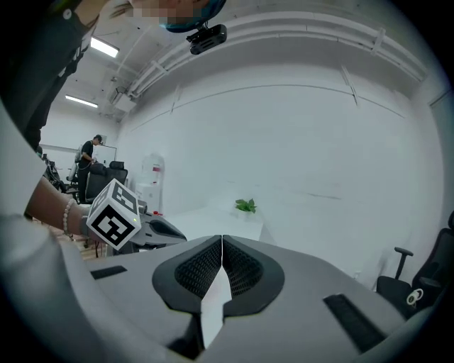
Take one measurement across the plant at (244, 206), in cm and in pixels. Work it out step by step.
Physical size ≈ 16.2 cm
Edge pixels: (235, 206), (255, 206)
Size in the image = 255 - 235 = 20 px
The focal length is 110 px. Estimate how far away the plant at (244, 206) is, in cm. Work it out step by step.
Distance = focal length × physical size / size in the image = 110 × 16.2 / 20 = 89.1 cm
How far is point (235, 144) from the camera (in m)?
1.006
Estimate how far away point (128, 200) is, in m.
0.142
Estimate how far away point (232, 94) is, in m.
1.035
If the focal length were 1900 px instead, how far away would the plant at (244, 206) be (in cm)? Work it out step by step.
Distance = focal length × physical size / size in the image = 1900 × 16.2 / 20 = 1539.0 cm
